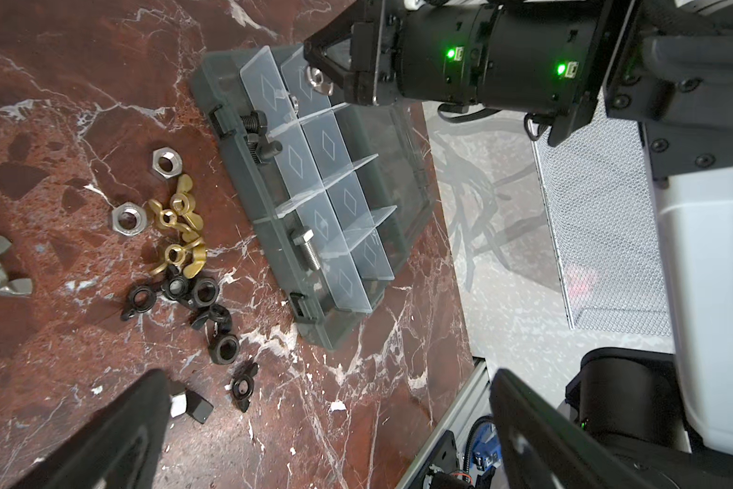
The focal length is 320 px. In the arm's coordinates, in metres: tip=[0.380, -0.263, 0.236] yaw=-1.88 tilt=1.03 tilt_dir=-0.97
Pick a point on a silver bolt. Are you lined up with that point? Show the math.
Silver bolt: pixel (308, 249)
Where the gripper would land if it went straight down: (120, 340)
Gap right in the image ≈ 0.172 m
Gap up in the image ≈ 0.081 m
Image right, in the arm's axes = (cos(yaw), sin(yaw)) = (cos(-1.88), sin(-1.88)) = (-0.304, -0.953)
Image up, in the arm's axes = (-sin(yaw), cos(yaw)) = (0.953, -0.304)
Move = gap right × image right + gap up × image up = 0.172 × (-0.304, -0.953) + 0.081 × (0.953, -0.304) = (0.025, -0.189) m
Goal = tip + move = (0.380, -0.263) + (0.025, -0.189) = (0.405, -0.452) m
Distance to move = √(0.025² + (-0.189)²) = 0.191 m
Lined up (within 0.02 m)? 0.191 ≥ 0.02, so no
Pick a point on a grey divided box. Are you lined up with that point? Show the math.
Grey divided box: pixel (330, 335)
Where the gripper would land if it went straight down: (120, 340)
Gap right in the image ≈ 0.186 m
Gap up in the image ≈ -0.007 m
Image right, in the arm's axes = (cos(yaw), sin(yaw)) = (cos(-1.88), sin(-1.88)) = (-0.304, -0.953)
Image up, in the arm's axes = (-sin(yaw), cos(yaw)) = (0.953, -0.304)
Move = gap right × image right + gap up × image up = 0.186 × (-0.304, -0.953) + (-0.007) × (0.953, -0.304) = (-0.063, -0.175) m
Goal = tip + move = (0.380, -0.263) + (-0.063, -0.175) = (0.317, -0.438) m
Distance to move = √((-0.063)² + (-0.175)²) = 0.186 m
Lined up (within 0.02 m)? 0.186 ≥ 0.02, so no
